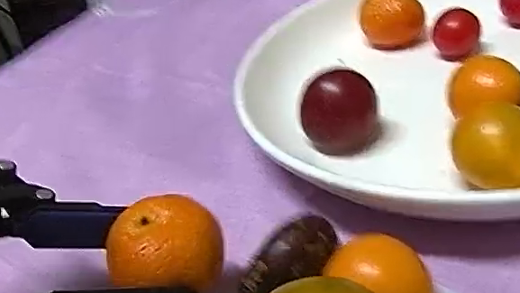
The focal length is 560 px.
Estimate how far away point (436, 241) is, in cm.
22.0
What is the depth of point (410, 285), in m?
0.18
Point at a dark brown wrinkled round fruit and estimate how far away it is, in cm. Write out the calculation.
Pixel: (304, 242)
Edges: (241, 280), (335, 233)
Size in pixels = sqrt((335 - 241)**2 + (280 - 233)**2) = 105 px
Physical size ~ 3.7 cm
Distance from the camera = focal length * physical size / size in pixels = 560 * 3.7 / 105 = 19.7 cm
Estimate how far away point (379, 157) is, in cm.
25.9
